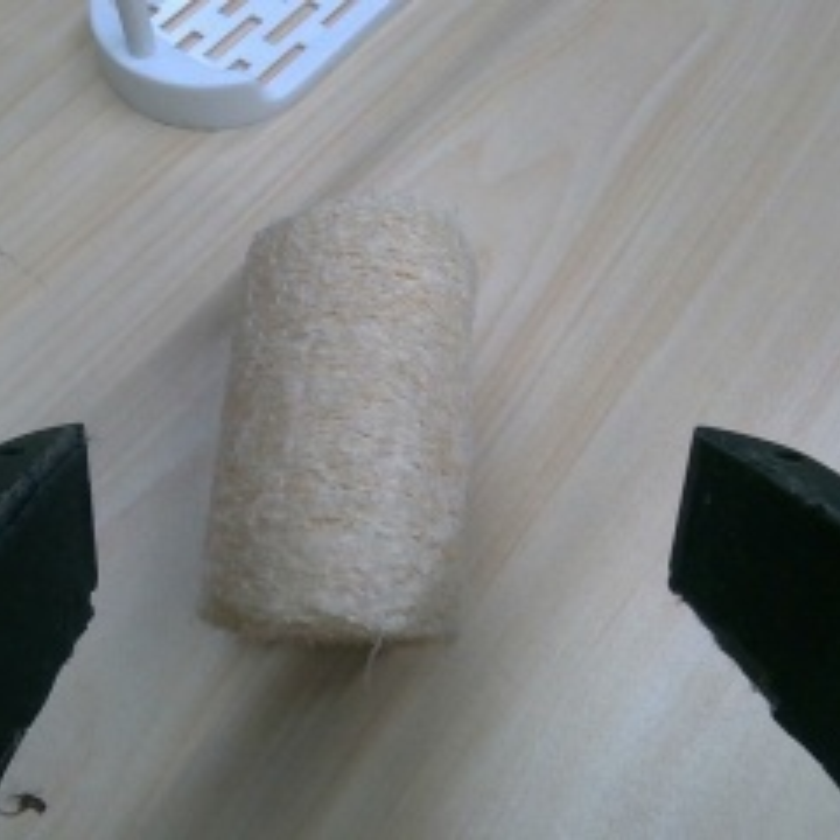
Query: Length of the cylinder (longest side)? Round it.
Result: ~8 centimeters
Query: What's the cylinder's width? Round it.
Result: ~4 centimeters
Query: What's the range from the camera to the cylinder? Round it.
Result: ~13 centimeters
